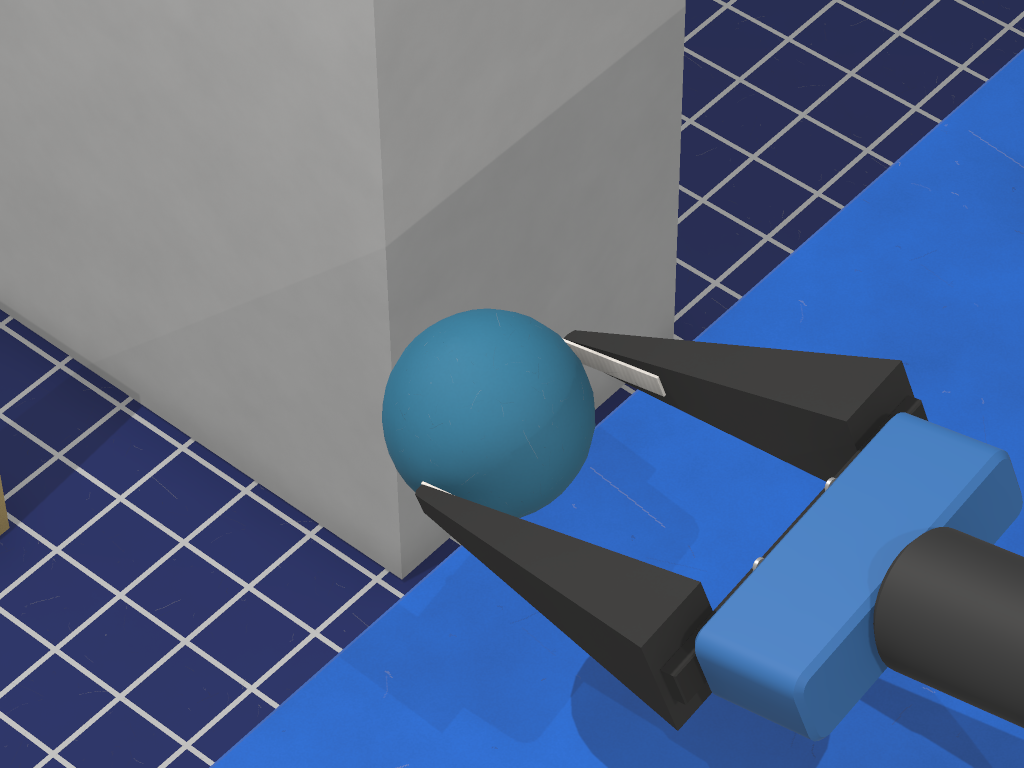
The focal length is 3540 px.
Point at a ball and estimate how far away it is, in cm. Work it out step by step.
Pixel: (490, 411)
Edge pixels: (387, 383), (593, 433)
Span in the image = √((593 - 387)² + (433 - 383)²) = 212 px
Real span ≈ 6.6 cm
Distance from the camera = focal length × real span / span in the image = 3540 × 6.6 / 212 = 110.2 cm
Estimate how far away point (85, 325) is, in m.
2.260
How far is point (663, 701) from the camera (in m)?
1.006
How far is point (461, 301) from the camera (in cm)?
205.7
